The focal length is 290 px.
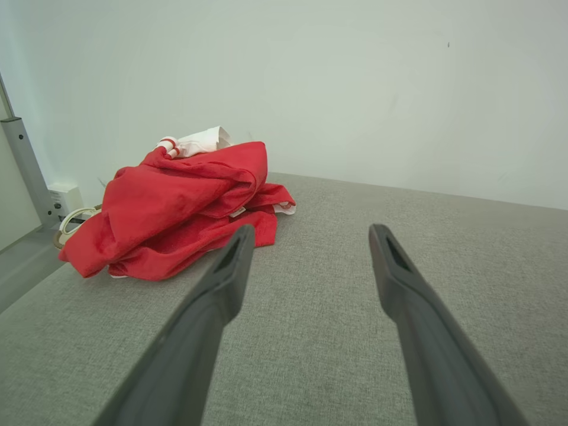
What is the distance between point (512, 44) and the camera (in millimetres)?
464

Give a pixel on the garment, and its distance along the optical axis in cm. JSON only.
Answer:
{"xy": [178, 207], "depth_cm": 26.1}

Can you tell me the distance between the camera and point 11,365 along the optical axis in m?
0.217

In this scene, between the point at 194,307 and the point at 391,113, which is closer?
the point at 194,307

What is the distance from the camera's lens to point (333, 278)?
0.264 metres

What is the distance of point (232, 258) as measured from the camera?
0.094 metres

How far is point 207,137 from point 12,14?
766mm

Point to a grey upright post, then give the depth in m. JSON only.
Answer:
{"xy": [24, 165], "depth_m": 0.761}

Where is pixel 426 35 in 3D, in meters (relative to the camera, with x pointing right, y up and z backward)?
(0.260, 0.327, -0.494)

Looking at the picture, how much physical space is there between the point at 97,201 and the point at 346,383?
899mm

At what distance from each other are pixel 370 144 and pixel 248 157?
15.56 inches

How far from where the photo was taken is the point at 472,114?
0.529 m

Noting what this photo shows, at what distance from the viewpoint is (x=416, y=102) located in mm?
546

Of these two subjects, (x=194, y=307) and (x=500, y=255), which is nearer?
(x=194, y=307)

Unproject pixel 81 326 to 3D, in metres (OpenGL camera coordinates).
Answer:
(-0.163, -0.092, -0.241)

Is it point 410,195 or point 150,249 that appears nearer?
point 150,249

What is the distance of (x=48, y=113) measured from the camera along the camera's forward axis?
776 millimetres

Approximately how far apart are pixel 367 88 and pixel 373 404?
1.777 feet

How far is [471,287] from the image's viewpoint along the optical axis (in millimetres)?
249
